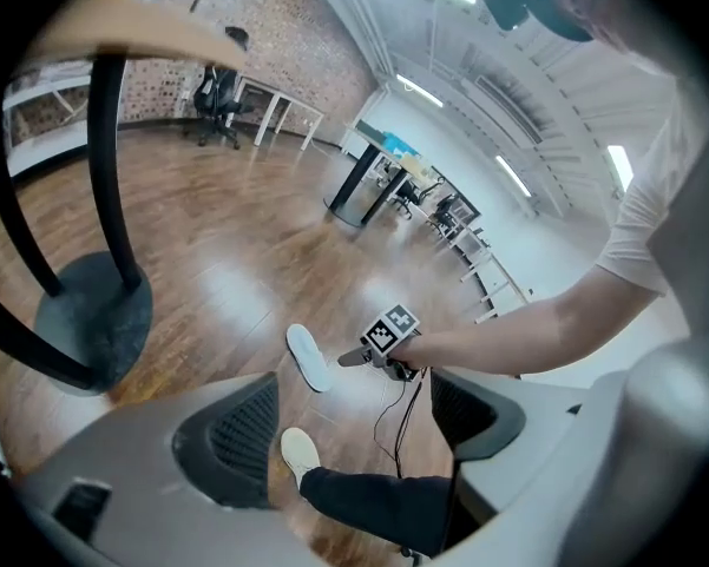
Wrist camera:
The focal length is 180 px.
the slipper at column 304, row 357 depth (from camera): 71 centimeters
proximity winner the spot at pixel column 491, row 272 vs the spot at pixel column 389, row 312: the spot at pixel column 389, row 312
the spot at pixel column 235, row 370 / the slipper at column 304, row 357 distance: 28 centimeters
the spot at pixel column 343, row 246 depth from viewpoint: 147 centimeters
